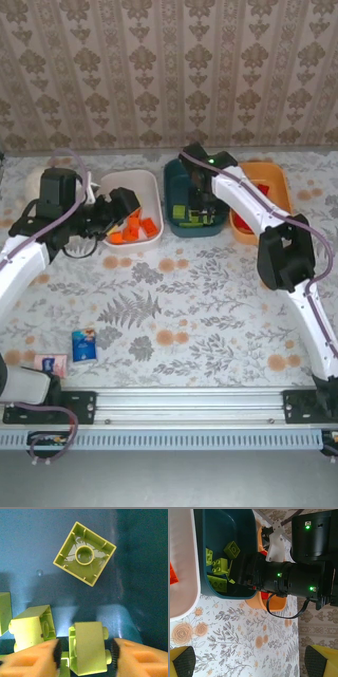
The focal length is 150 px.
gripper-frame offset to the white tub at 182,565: 12 cm to the left; 1 cm up; 19 cm forward.
